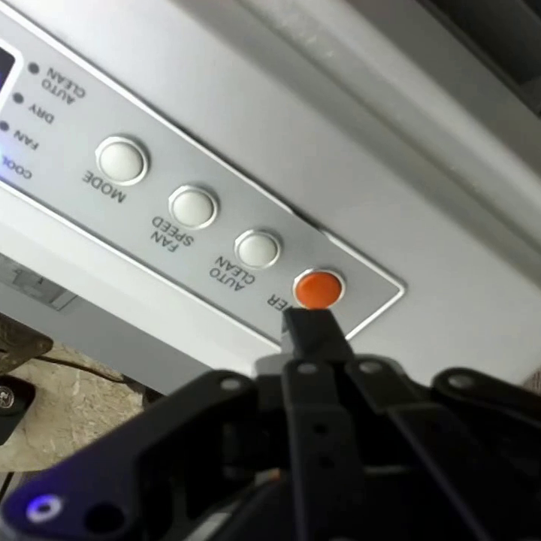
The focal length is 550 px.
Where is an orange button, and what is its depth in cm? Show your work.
Pixel: (318, 289)
Opposite edges: (292, 289), (346, 289)
Size in the image = 346 - 292 = 54 px
Actual size ≈ 1.8 cm
Distance from the camera = focal length × actual size / size in the image = 550 × 1.8 / 54 = 18.3 cm
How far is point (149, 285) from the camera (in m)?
0.20
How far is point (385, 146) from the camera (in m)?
0.17
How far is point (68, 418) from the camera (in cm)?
82.9
